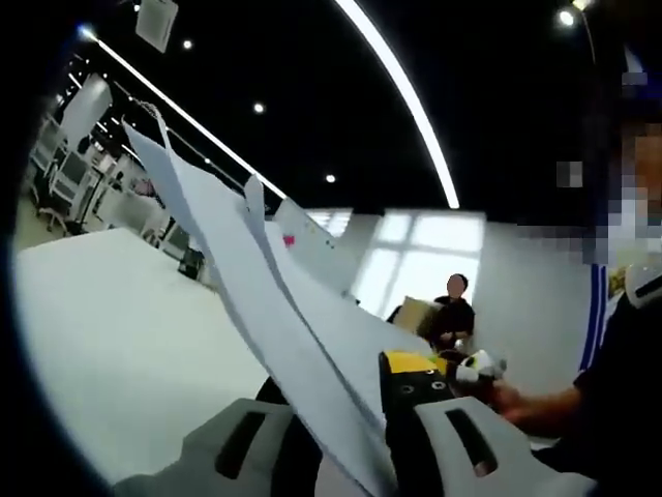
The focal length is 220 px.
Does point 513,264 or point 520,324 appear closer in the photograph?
point 520,324

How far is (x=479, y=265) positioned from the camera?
240.1 centimetres

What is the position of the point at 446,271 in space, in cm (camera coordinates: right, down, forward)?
(124.9, 28.5, 262.6)

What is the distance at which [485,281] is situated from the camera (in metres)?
2.261

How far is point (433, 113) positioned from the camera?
1925 millimetres

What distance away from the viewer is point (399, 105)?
2.026 metres

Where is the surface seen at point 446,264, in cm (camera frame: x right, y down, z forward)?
(126.7, 19.4, 267.0)

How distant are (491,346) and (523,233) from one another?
1519 mm

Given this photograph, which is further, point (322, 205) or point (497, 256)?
point (322, 205)

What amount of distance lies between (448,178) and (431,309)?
1.420m

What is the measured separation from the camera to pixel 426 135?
5.738 feet

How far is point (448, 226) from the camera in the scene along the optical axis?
2.925 m

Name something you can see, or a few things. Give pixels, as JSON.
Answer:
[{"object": "white table", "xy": [103, 331]}, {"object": "seated person", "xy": [452, 311]}]

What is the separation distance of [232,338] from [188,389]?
0.230 m

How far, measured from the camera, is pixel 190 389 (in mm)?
131

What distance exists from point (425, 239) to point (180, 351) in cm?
313.5

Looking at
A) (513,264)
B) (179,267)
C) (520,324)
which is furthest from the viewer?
(513,264)

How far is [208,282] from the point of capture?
2.169ft
